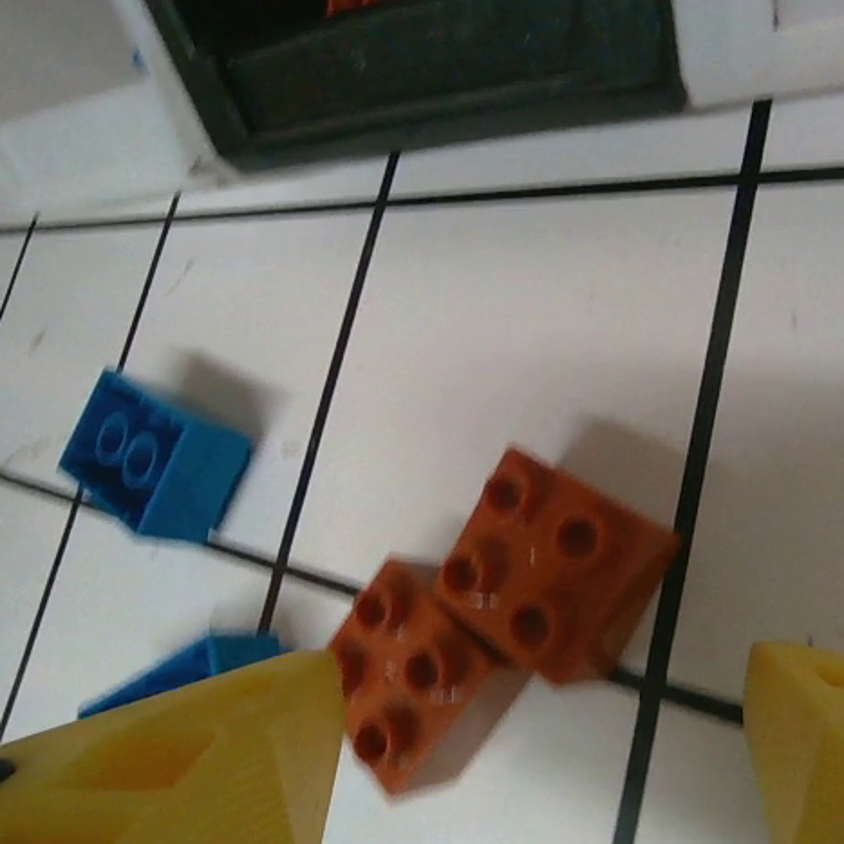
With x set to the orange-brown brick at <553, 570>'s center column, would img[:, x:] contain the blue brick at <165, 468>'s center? No.
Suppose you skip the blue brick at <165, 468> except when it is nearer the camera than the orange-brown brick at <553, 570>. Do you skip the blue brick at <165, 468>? Yes.
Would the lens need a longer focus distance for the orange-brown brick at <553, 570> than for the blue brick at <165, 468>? No.
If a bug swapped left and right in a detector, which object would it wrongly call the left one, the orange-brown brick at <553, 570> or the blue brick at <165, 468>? The orange-brown brick.
